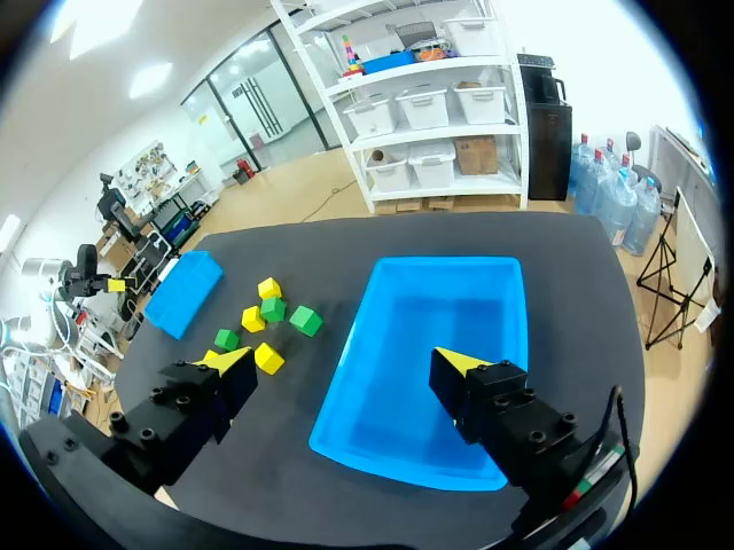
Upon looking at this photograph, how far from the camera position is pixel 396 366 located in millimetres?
266

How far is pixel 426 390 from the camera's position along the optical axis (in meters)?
0.233

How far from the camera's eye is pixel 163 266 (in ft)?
6.970

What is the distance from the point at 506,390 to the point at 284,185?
3302 millimetres

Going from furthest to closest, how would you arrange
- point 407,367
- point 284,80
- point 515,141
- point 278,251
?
point 284,80 → point 515,141 → point 278,251 → point 407,367

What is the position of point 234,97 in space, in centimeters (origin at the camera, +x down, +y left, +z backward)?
(-274.1, 190.6, -285.1)

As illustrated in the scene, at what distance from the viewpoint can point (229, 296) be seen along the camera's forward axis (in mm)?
494

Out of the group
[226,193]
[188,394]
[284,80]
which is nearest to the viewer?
[188,394]

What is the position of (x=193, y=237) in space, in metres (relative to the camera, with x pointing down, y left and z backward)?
(-0.476, 2.538, -3.243)

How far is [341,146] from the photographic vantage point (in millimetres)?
3270

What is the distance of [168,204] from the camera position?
3.374 metres

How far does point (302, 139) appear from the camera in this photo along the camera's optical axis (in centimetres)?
332.1

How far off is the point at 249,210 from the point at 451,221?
9.857ft

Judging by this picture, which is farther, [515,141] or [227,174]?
[227,174]

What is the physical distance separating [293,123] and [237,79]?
1255 mm

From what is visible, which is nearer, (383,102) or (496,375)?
(496,375)

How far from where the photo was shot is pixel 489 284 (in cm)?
25.3

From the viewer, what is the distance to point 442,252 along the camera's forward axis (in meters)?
0.361

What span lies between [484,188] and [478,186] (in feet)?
0.153

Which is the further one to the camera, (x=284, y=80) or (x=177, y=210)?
(x=177, y=210)

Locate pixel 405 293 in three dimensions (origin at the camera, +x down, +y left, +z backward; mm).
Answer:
(35, -69, -315)

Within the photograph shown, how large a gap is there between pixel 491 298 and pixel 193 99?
200.09 inches

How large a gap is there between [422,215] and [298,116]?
346.1 centimetres
